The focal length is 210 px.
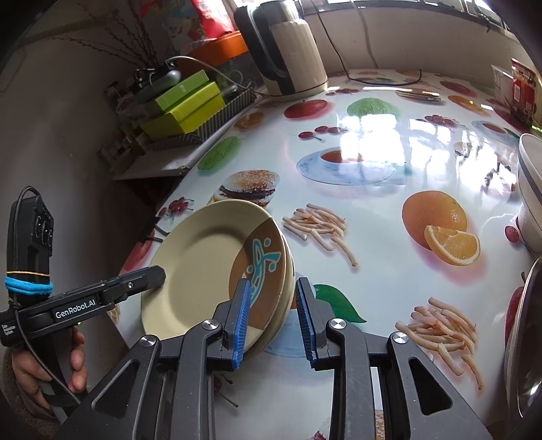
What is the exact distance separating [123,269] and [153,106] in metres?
0.403

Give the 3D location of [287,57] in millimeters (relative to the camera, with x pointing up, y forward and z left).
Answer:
(337, 301, -32)

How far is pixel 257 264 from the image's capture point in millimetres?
138

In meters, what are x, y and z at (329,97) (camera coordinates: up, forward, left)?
(0.256, 0.333, -0.114)

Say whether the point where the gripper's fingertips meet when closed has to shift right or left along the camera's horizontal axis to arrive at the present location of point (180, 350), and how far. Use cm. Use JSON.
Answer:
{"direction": "left", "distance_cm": 3.5}

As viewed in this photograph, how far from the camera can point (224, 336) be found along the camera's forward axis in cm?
7.2

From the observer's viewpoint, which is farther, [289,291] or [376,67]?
[376,67]

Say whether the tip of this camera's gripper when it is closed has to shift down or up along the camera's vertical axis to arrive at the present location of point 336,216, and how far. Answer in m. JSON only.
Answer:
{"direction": "up", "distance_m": 0.048}

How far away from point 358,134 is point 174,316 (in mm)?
287

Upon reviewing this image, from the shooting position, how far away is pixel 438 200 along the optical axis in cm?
14.1

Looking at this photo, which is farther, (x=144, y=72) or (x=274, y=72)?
(x=144, y=72)

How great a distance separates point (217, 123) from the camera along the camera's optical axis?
0.429m

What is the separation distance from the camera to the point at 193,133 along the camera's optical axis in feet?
1.302

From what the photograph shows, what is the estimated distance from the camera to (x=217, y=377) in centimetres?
13.0

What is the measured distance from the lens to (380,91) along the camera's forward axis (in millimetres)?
293

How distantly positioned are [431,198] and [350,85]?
354mm

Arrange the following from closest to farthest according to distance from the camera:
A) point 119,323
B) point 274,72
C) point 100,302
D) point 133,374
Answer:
point 133,374 → point 100,302 → point 119,323 → point 274,72

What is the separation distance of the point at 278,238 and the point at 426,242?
117 mm

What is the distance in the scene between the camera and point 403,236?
0.141 metres

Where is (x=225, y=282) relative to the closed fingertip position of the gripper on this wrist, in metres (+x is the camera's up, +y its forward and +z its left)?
(-0.002, 0.017, 0.034)

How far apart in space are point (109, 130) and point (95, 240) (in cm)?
53.2

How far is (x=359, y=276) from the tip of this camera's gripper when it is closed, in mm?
65

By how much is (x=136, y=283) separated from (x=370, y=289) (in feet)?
0.593

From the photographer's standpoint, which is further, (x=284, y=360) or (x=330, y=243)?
(x=330, y=243)

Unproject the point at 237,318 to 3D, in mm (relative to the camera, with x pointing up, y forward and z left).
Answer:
(-37, 82, 14)

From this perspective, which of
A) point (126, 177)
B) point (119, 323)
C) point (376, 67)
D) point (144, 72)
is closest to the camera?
point (119, 323)

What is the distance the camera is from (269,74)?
0.302 meters
